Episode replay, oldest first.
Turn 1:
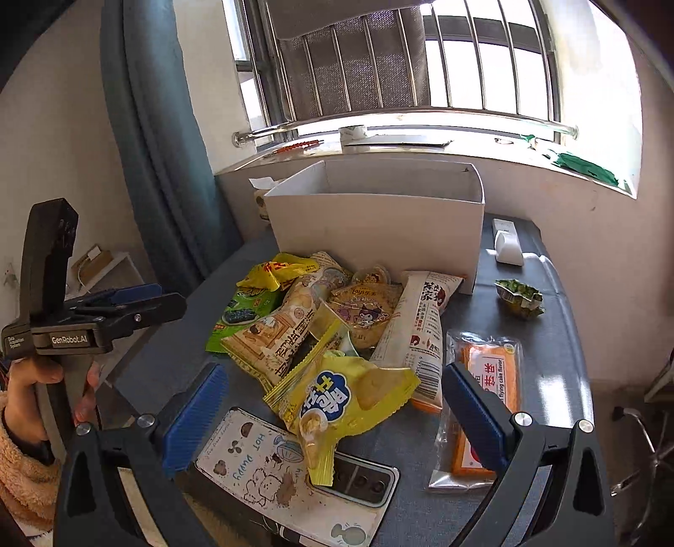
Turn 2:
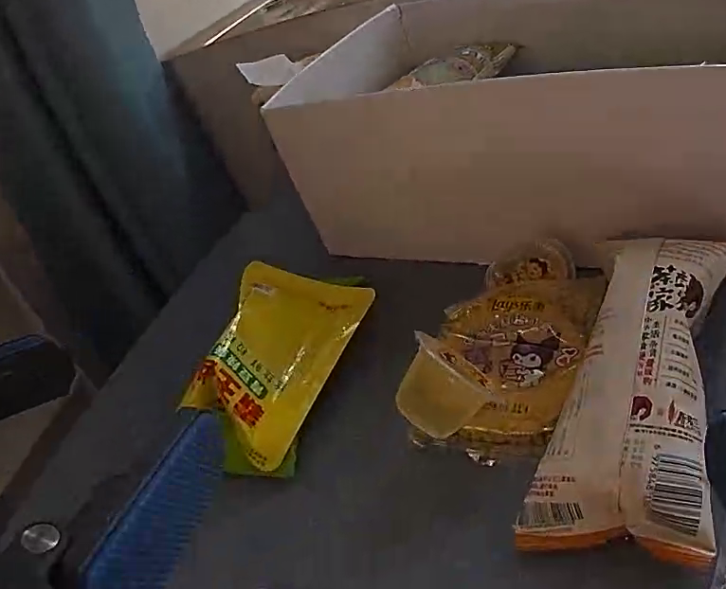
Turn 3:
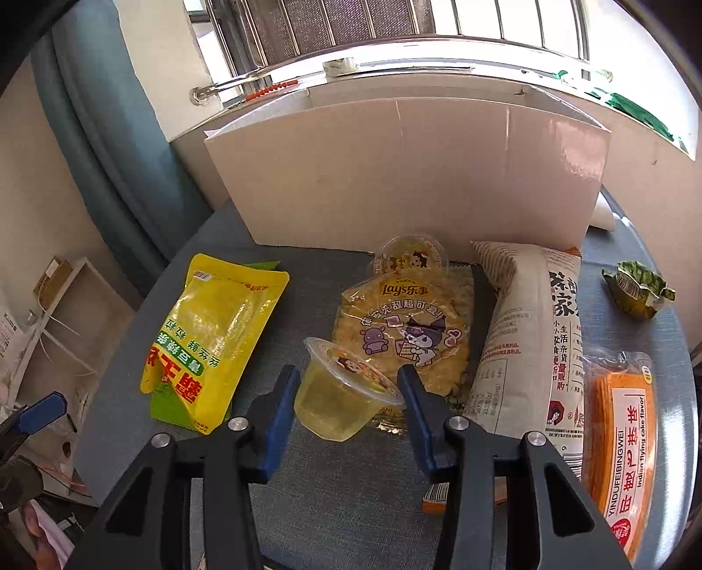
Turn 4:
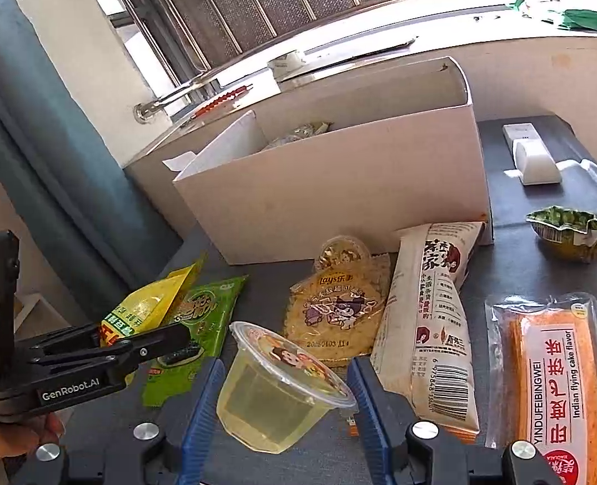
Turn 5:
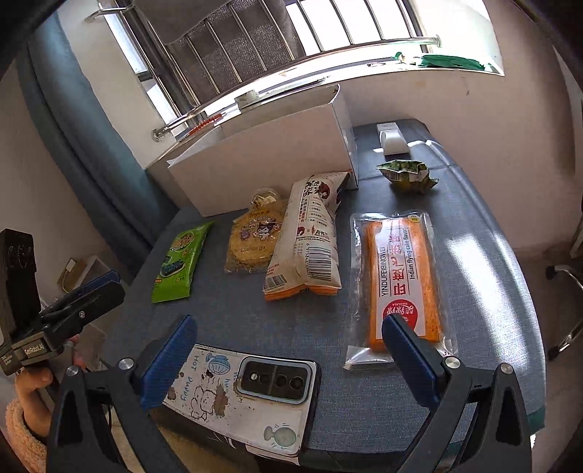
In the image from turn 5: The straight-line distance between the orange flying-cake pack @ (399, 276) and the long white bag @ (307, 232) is 0.085 meters.
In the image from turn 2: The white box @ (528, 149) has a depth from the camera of 0.278 meters.
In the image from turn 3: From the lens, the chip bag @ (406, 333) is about 0.139 meters away.
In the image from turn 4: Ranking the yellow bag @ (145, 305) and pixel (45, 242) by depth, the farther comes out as pixel (45, 242).
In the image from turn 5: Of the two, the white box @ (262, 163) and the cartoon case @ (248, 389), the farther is the white box.
